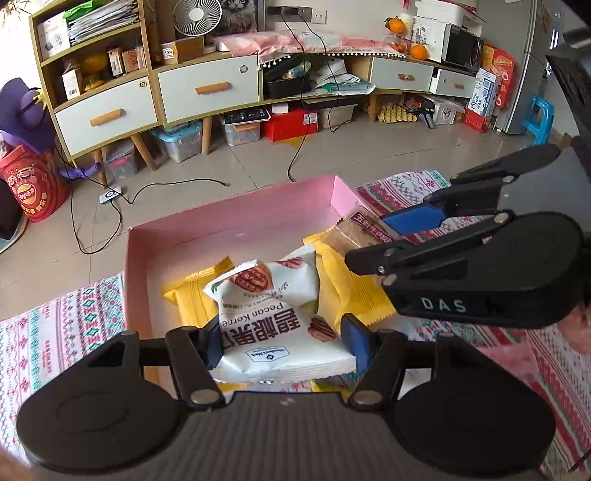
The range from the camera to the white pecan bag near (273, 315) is 4.8 in.
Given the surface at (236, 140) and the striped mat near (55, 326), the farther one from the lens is the surface at (236, 140).
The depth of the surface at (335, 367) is 4.6 in.
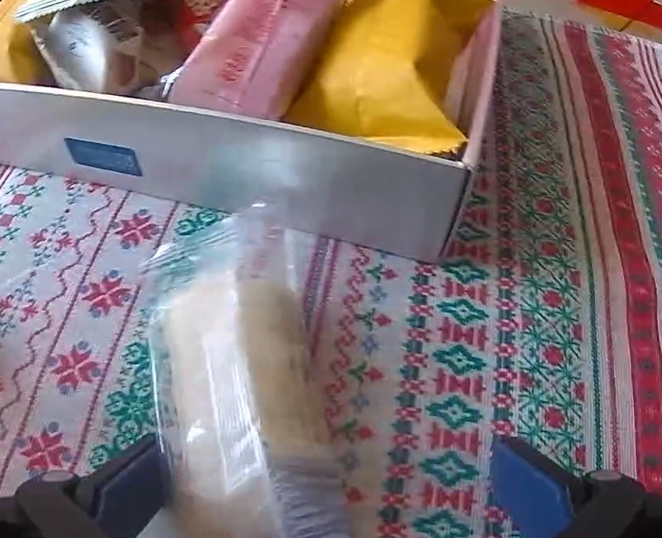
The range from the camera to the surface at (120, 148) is 7.5 in.
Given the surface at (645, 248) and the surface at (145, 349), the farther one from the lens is the surface at (645, 248).
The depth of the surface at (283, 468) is 4.7 in.
